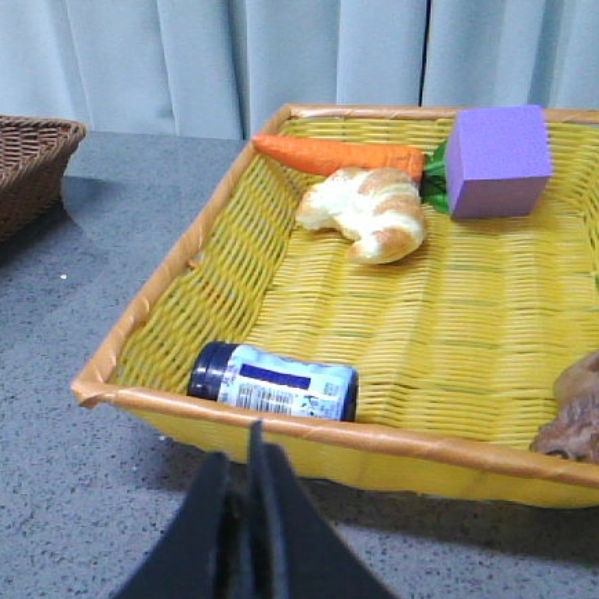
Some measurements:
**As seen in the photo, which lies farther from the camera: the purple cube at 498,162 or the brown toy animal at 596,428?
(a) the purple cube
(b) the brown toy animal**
a

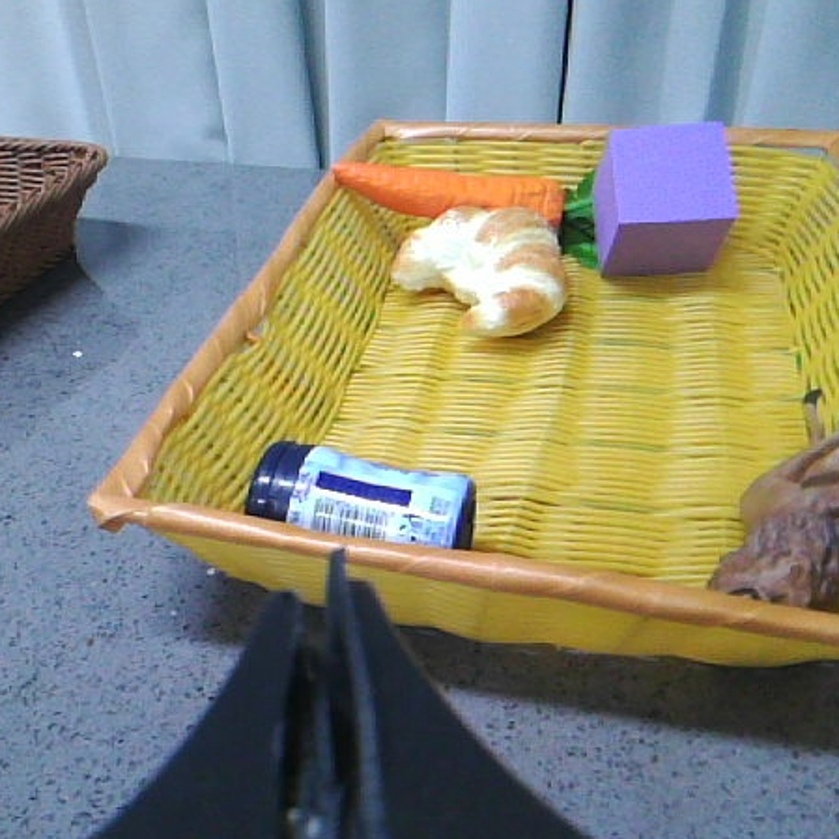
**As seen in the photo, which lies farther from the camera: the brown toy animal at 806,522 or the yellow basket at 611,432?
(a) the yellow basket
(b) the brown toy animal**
a

